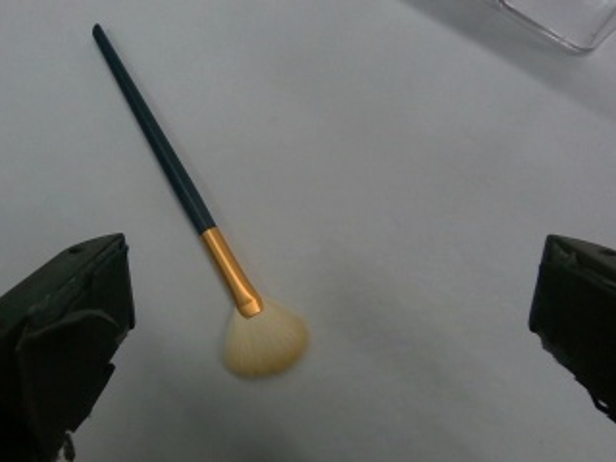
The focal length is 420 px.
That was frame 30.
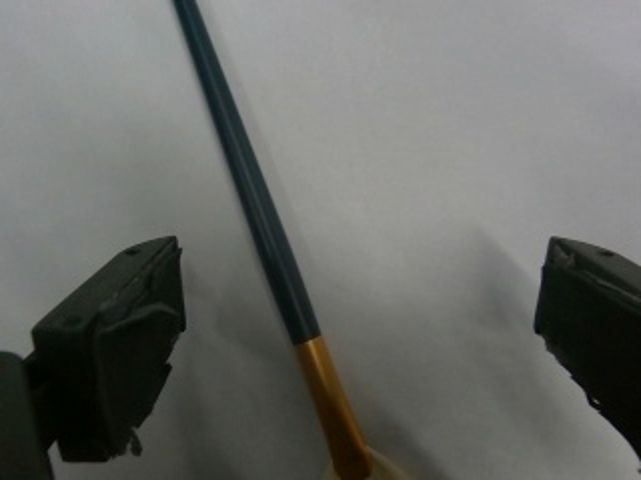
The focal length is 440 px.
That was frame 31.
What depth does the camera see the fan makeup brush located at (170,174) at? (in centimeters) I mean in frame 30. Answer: 16.6 cm.
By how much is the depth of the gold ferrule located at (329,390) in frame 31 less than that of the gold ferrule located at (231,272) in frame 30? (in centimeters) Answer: 4.6 cm.
